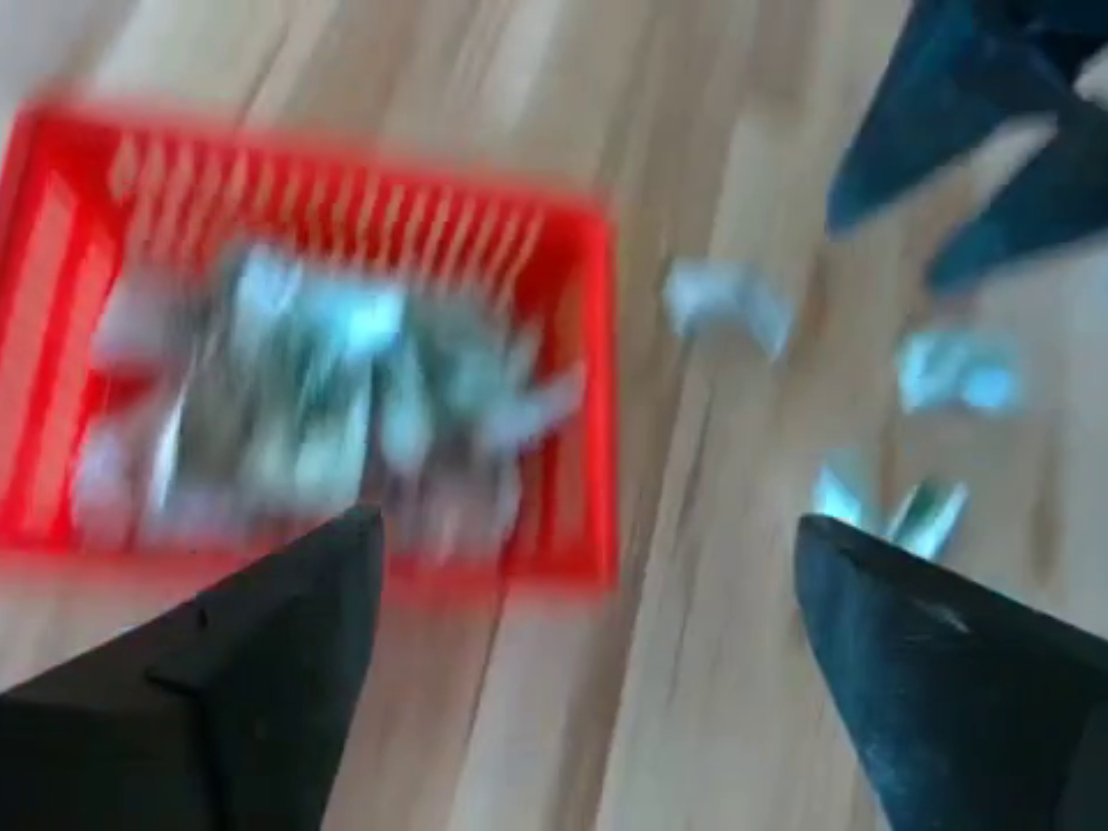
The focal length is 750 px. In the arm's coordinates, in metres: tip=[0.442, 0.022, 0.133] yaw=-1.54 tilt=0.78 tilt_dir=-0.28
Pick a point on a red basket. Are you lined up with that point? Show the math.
Red basket: pixel (125, 185)
Spot straight below the gripper: (444, 641)
Offset right in the image ≈ -0.099 m
Offset up in the image ≈ 0.108 m
Image right, in the arm's axes = (cos(yaw), sin(yaw)) = (cos(-1.54), sin(-1.54)) = (0.031, -1.000)
Image up, in the arm's axes = (-sin(yaw), cos(yaw)) = (1.000, 0.031)
Move = offset right · image right + offset up · image up = -0.099 · (0.031, -1.000) + 0.108 · (1.000, 0.031) = (0.105, 0.102) m
New position = tip + move = (0.442, 0.022) + (0.105, 0.102) = (0.547, 0.124) m
Length of the move = √(0.105² + 0.102²) = 0.146 m
Lined up (within 0.02 m)? 0.146 ≥ 0.02, so no
